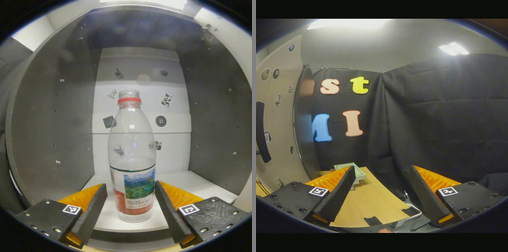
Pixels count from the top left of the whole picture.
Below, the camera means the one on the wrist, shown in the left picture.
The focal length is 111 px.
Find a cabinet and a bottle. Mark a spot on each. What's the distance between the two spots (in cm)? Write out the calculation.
Cabinet: pixel (54, 115), depth: about 16.5 cm
Bottle: pixel (132, 157), depth: about 12.3 cm
Offset in the image plane: about 15.4 cm
Depth offset = 16.5 - 12.3 = 4.2 cm
Straight-line distance = sqrt(offset in the image plane^2 + depth offset^2) = sqrt(15.4^2 + 4.2^2) = 16.0 cm
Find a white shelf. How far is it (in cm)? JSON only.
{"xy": [187, 182], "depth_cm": 27.7}
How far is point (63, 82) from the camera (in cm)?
17.8
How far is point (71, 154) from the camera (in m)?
0.22
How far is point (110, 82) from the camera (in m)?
0.40
